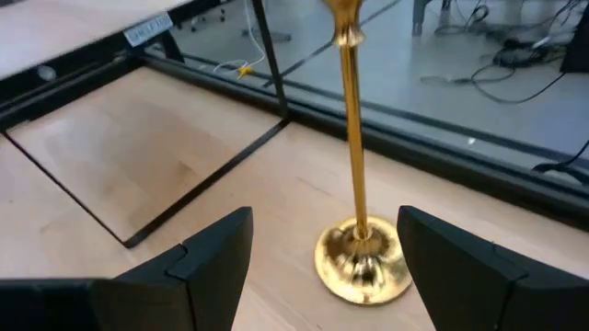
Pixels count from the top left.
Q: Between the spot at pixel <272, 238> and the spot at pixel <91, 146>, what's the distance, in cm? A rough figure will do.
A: Approximately 31 cm
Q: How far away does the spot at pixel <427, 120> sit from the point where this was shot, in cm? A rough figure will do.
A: Approximately 164 cm
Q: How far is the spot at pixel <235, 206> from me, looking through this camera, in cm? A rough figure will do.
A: Approximately 27 cm
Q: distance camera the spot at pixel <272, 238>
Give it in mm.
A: Approximately 234 mm
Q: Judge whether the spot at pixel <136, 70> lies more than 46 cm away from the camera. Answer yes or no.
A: Yes
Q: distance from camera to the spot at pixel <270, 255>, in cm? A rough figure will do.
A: Approximately 22 cm
